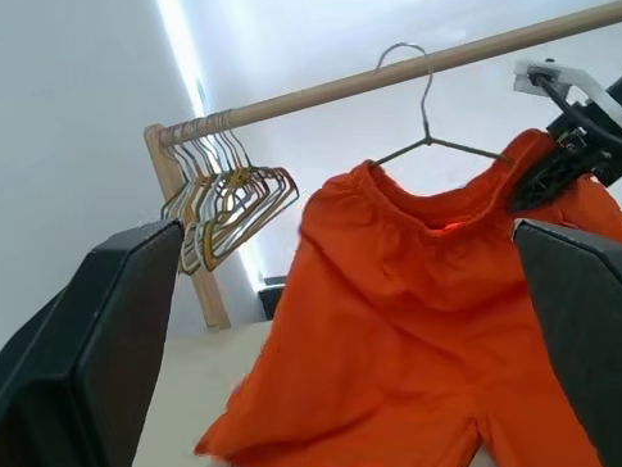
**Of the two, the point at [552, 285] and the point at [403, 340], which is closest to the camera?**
The point at [552, 285]

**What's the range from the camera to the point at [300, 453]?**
Around 43.0 cm

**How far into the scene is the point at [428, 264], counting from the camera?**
Around 42.7 cm

